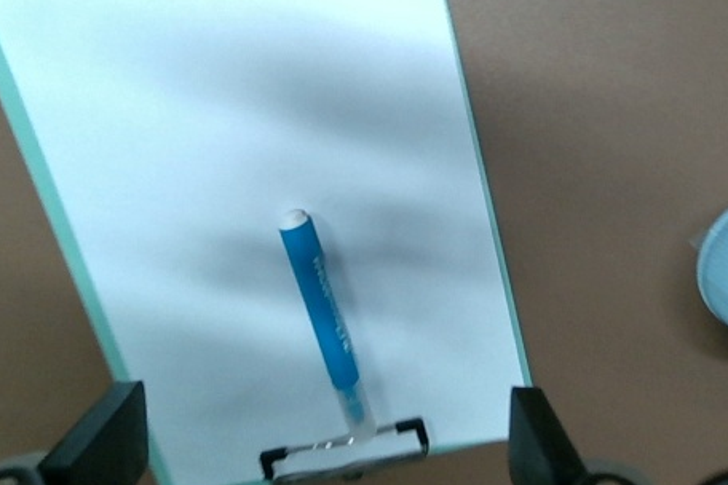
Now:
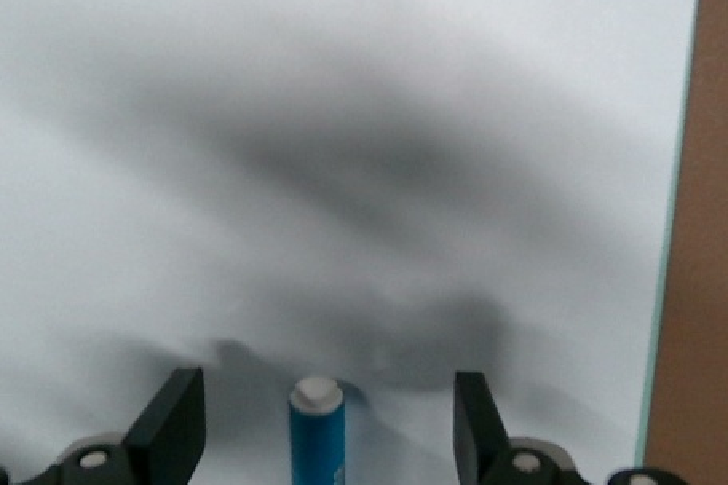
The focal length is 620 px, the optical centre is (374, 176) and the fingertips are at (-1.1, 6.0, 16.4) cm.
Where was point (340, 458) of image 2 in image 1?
[317, 251]
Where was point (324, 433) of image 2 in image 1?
[300, 237]
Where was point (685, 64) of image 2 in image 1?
out of view
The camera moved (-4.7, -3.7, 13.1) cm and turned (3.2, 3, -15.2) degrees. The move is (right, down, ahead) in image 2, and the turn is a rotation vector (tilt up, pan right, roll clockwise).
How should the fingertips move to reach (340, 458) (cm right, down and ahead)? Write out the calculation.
Same point in image 1: (317, 251)
Lens distortion: small
With the camera's turn undone = (317, 251) rotated by (-3.2, -3, 15.2) degrees = (261, 264)
Disparity in y = 264 − 458 = -194 px
Pixels from centre = 264 − 176 = 88 px
Depth = (focal length × move down − pixels from centre × move ahead) / disparity = (620 × (-3.7) − 88 × 13.1) / (-194) = (-2294 − 1152.8) / (-194) = -3446.8 / (-194) = 17.8 cm
Right of the camera = (x − centre x) × depth / focal length = (340 − 374) × 17.8 / 620 = -1.0 cm
Down from the camera = (y − centre y) × depth / focal length = (458 − 176) × 17.8 / 620 = 8.1 cm
Offset = (right, down, depth) − fingertips = (-1.0, 8.1, 17.8) − (-1.1, 6.0, 16.4) = (0.1, 2.1, 1.4) cm
Between the fingers? no
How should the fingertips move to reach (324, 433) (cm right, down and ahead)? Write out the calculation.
Same point in image 1: (300, 237)
Lens distortion: small
With the camera's turn undone = (300, 237) rotated by (-3.2, -3, 15.2) degrees = (248, 246)
Disparity in y = 246 − 433 = -187 px
Pixels from centre = 246 − 176 = 70 px
Depth = (focal length × move down − pixels from centre × move ahead) / disparity = (620 × (-3.7) − 70 × 13.1) / (-187) = (-2294 − 917) / (-187) = -3211 / (-187) = 17.2 cm
Right of the camera = (x − centre x) × depth / focal length = (324 − 374) × 17.2 / 620 = -1.4 cm
Down from the camera = (y − centre y) × depth / focal length = (433 − 176) × 17.2 / 620 = 7.1 cm
Offset = (right, down, depth) − fingertips = (-1.4, 7.1, 17.2) − (-1.1, 6.0, 16.4) = (-0.3, 1.1, 0.8) cm
Between the fingers? maybe
